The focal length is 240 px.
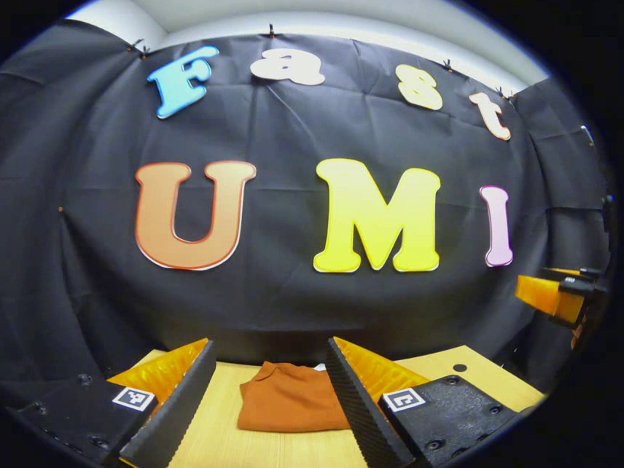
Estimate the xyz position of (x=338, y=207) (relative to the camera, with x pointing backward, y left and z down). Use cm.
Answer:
(-50.5, -5.9, -6.6)

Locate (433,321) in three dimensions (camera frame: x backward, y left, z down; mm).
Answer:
(-552, -353, 269)

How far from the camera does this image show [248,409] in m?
0.343

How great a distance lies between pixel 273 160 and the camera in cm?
49.3

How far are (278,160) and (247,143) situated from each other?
0.289ft

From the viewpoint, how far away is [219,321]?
469 mm

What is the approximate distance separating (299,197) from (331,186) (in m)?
0.075

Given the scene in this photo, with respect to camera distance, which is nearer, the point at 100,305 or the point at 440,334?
the point at 100,305

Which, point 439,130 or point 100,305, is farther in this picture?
point 439,130

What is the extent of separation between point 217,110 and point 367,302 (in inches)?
25.38

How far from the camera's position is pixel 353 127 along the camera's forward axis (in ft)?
1.712

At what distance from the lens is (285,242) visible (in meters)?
0.489

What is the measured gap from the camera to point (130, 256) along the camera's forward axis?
425mm

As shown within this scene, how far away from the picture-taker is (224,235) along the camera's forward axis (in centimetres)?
46.9

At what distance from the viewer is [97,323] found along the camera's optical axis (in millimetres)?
397

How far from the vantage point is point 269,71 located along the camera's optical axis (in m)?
0.495

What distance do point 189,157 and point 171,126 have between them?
12.6cm

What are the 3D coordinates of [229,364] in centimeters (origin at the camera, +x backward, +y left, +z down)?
(-52.6, 21.9, 41.3)

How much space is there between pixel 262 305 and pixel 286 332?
10.1 centimetres

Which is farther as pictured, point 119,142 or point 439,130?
point 439,130

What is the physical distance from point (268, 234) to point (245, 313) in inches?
8.17
